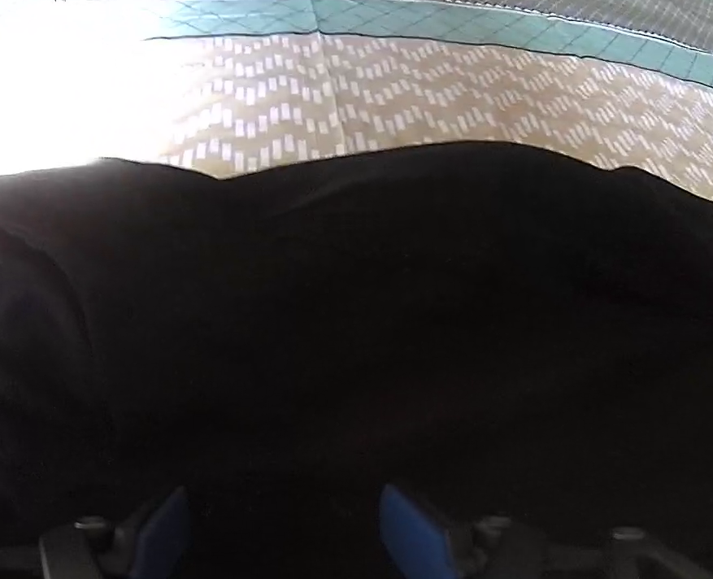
point [460, 363] z distance from camera: 20.9 centimeters.
point [172, 48] distance from lens: 39.0 centimeters.
point [174, 15] depth value: 42.8 centimeters.
